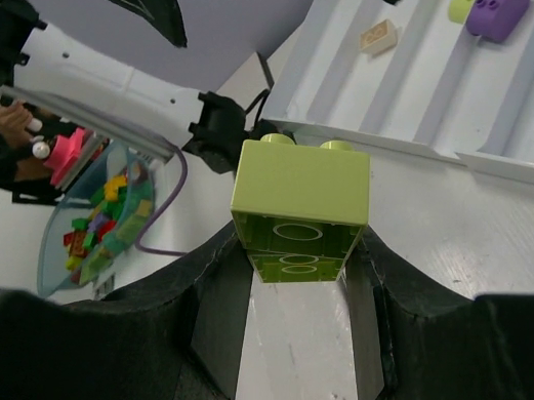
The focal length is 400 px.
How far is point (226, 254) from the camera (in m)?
0.10
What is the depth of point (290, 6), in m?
0.77
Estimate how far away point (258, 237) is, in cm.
11.9
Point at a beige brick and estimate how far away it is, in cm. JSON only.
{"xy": [379, 35], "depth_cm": 54.1}
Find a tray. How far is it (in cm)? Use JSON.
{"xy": [533, 166], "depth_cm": 32.2}
